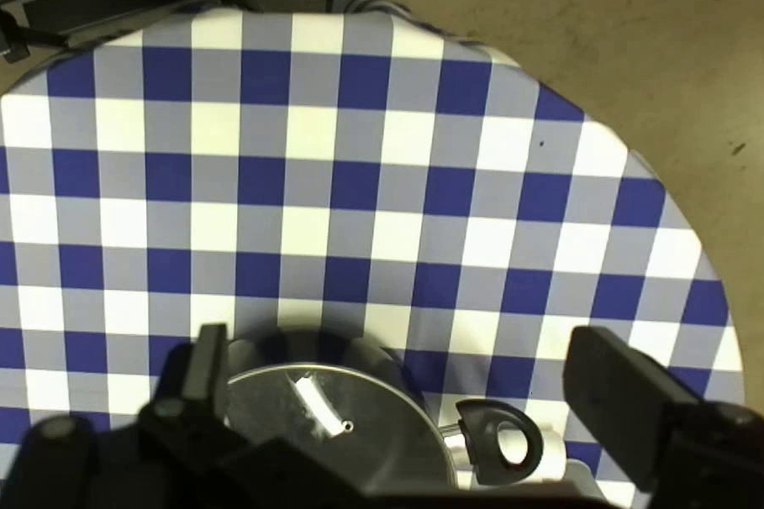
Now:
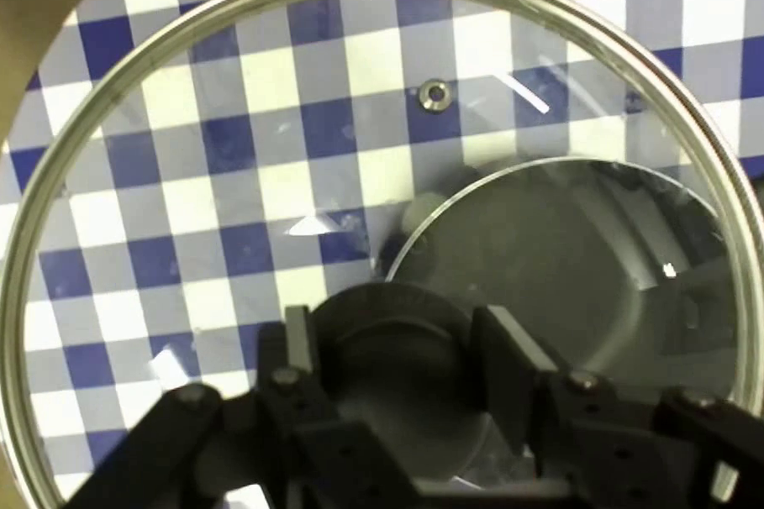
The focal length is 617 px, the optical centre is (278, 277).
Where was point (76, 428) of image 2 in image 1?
out of view
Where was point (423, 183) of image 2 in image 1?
[238, 332]
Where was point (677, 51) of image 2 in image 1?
[450, 273]
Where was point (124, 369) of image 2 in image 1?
out of view
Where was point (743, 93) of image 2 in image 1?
[495, 314]
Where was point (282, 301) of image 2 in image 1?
[110, 402]
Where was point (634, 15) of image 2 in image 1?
[421, 240]
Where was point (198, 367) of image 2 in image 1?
hidden
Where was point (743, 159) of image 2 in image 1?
[489, 362]
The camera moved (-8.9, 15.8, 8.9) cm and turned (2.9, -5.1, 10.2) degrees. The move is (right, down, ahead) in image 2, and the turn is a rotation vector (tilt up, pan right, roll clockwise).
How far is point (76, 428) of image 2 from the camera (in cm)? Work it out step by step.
In image 1: out of view, so can't triangulate
Depth by eye ~ 58.6 cm
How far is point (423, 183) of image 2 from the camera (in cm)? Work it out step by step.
In image 1: (238, 332)
Lens distortion: small
Corrected for the turn = (238, 332) rotated by (-2.9, 5.1, -10.2) degrees = (306, 365)
Parallax in y = 365 - 183 = 182 px
Pixels from centre = 365 - 277 = 88 px
Depth = (focal length * move down - pixels from centre * move ahead) / parallax = (617 * 15.8 - 88 * 8.9) / 182 = (9748.6 - 783.2) / 182 = 8965.4 / 182 = 49.3 cm
